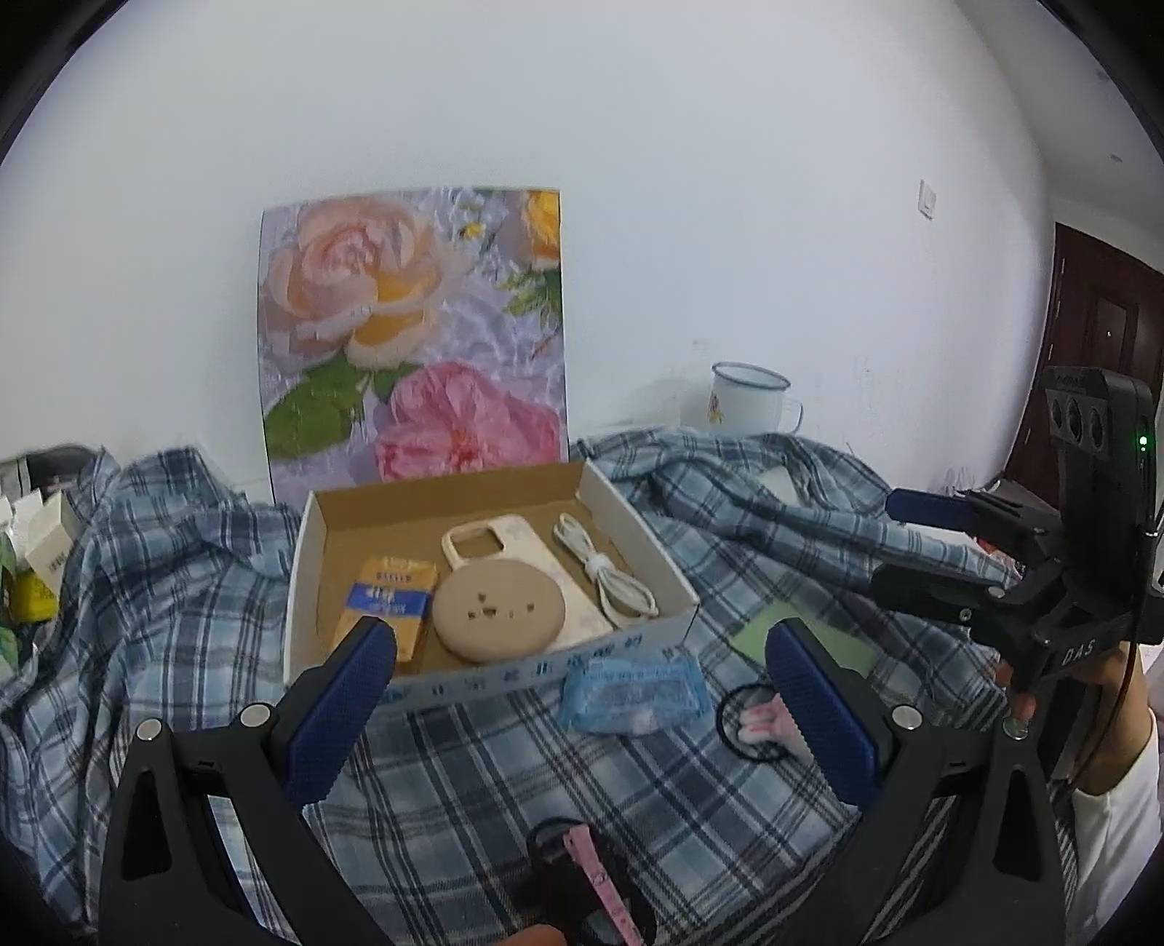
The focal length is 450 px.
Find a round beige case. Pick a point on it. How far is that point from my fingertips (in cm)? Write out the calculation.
Where the fingertips would meet: at (581, 607), depth ≈ 13.1 cm
Round beige case: at (499, 609), depth ≈ 25.8 cm
Forward = object depth - fingertip depth = 25.8 - 13.1 = 12.7 cm
Right of the fingertips ≈ -4.9 cm
Down from the fingertips ≈ 3.6 cm
Distance = sqrt(forward^2 + right^2 + down^2) = sqrt(12.7^2 + (-4.9)^2 + 3.6^2) = 14.1 cm
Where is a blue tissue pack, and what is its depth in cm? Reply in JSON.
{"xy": [608, 698], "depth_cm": 21.0}
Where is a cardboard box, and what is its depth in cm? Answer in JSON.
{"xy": [401, 520], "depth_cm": 35.3}
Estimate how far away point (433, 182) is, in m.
0.365
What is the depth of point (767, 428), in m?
0.532
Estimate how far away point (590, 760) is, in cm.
20.3
